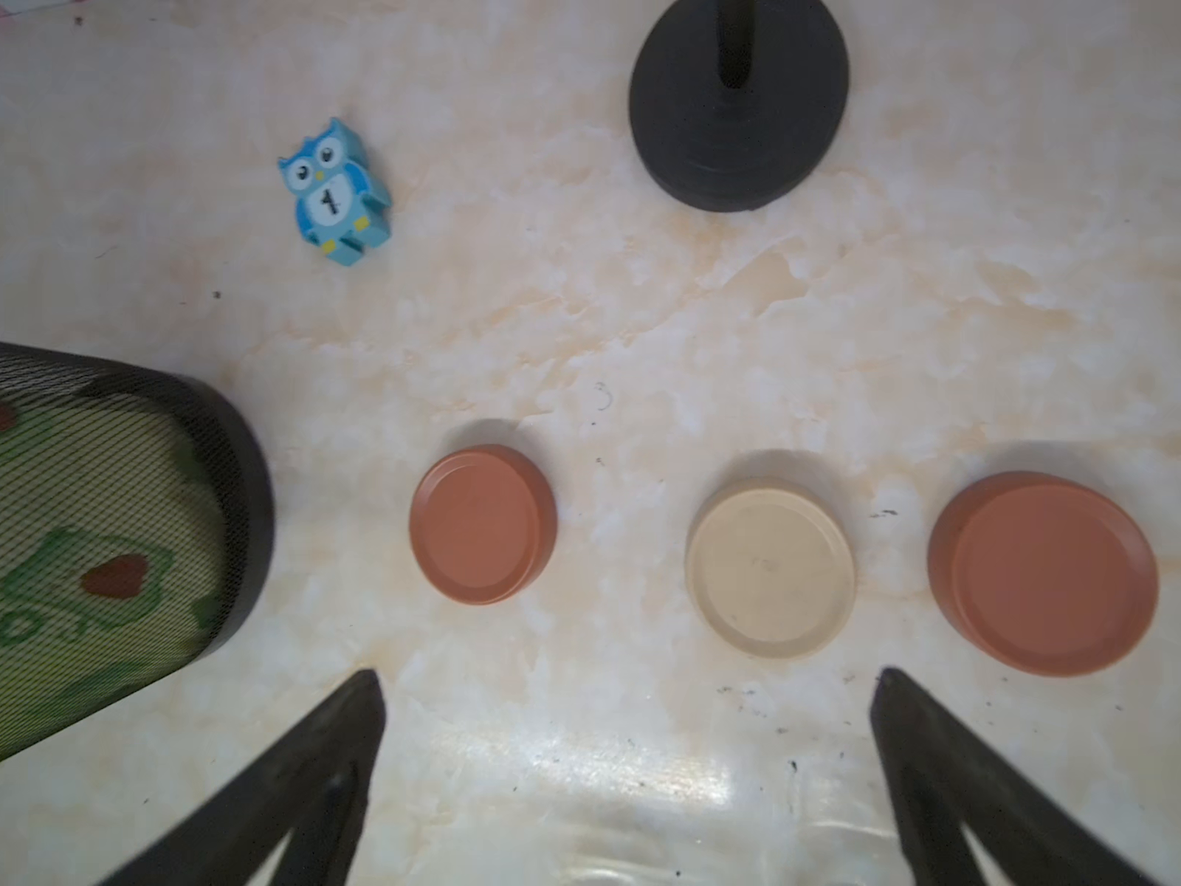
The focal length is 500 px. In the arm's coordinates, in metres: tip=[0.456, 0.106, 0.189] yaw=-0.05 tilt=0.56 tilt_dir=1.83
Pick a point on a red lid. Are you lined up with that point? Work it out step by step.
Red lid: at (1043, 574)
Spot straight below the gripper: (688, 555)
Gap right in the picture ≈ 0.156 m
Gap up in the picture ≈ -0.002 m
Picture right, in the arm's axes = (cos(yaw), sin(yaw)) = (cos(-0.05), sin(-0.05)) = (0.999, -0.050)
Picture up, in the arm's axes = (-sin(yaw), cos(yaw)) = (0.050, 0.999)
Move = gap right × picture right + gap up × picture up = 0.156 × (0.999, -0.050) + (-0.002) × (0.050, 0.999) = (0.156, -0.010) m
Target = tip + move = (0.456, 0.106) + (0.156, -0.010) = (0.612, 0.096) m
Distance to move = √(0.156² + (-0.010)²) = 0.156 m
Lined up (within 0.02 m)? 0.156 ≥ 0.02, so no
